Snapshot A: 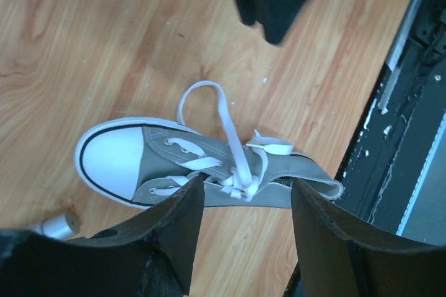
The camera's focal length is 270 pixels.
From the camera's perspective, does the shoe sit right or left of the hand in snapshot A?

left

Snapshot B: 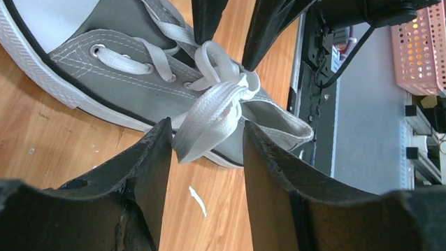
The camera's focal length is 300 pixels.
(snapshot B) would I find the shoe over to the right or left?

left

